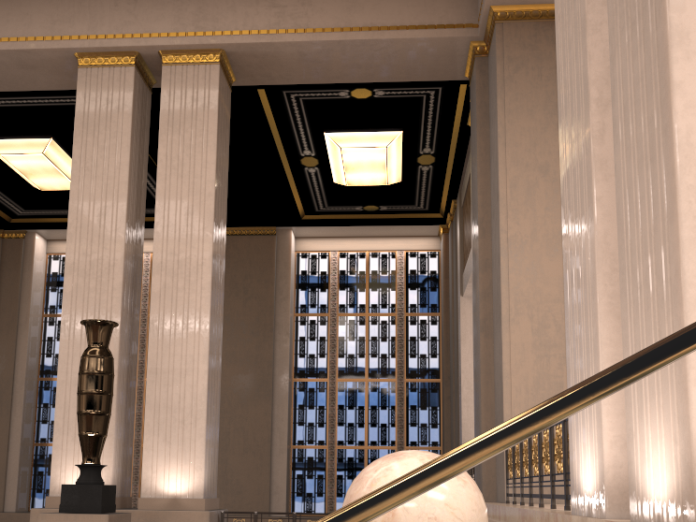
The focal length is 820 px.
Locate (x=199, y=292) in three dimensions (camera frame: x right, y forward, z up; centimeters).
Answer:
(-168, 935, -36)

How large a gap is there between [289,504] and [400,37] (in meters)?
9.50

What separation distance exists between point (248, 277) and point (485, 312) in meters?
8.06

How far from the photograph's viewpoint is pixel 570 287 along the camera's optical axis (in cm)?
419

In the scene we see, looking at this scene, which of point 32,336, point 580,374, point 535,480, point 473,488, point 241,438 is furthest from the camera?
point 32,336

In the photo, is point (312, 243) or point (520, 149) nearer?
point (520, 149)

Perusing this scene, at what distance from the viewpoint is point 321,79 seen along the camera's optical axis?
10793 millimetres

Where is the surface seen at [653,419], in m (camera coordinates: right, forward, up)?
(1.04, 2.79, -0.54)

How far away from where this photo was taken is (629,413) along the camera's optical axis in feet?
10.1

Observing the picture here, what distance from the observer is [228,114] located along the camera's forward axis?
34.7ft

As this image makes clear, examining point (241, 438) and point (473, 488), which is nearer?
point (473, 488)

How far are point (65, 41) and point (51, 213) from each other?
692cm

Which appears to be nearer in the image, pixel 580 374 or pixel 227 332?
pixel 580 374

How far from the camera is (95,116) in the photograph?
32.9 ft

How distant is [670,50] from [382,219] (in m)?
13.5

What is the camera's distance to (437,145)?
43.0 ft

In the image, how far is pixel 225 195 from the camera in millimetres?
10297

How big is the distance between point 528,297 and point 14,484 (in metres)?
11.7

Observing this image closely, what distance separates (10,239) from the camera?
665 inches

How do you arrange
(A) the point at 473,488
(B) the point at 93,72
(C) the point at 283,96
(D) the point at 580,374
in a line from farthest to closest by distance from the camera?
(C) the point at 283,96, (B) the point at 93,72, (D) the point at 580,374, (A) the point at 473,488

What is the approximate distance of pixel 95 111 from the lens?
395 inches

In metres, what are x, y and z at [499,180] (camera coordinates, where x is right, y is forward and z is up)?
(1.57, 8.76, 0.83)

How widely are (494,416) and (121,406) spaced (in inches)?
165
